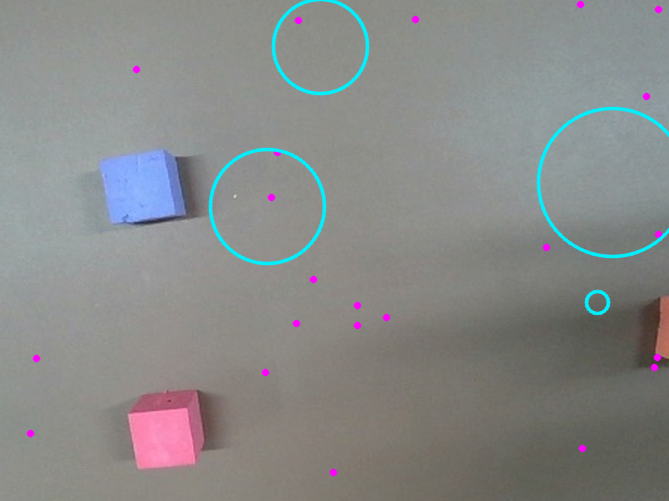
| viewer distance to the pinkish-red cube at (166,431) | 57.3 cm. |
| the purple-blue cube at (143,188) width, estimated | 7.2 cm. |
